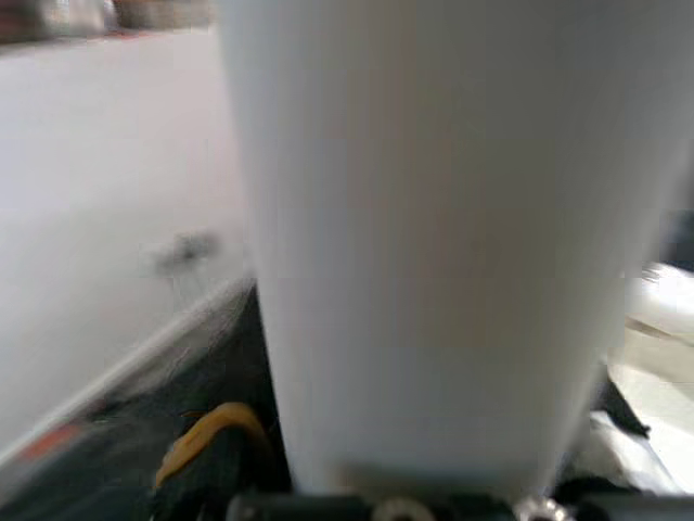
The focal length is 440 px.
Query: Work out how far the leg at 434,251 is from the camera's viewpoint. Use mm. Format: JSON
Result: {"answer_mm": 47}
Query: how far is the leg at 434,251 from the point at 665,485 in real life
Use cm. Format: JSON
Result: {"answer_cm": 5.4}
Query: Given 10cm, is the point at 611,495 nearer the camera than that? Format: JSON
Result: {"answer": true}
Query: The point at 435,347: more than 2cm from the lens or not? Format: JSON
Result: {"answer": true}
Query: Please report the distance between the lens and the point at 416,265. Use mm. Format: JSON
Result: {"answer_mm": 48}
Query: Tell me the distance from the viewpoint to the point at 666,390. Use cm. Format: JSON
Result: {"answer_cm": 26.9}
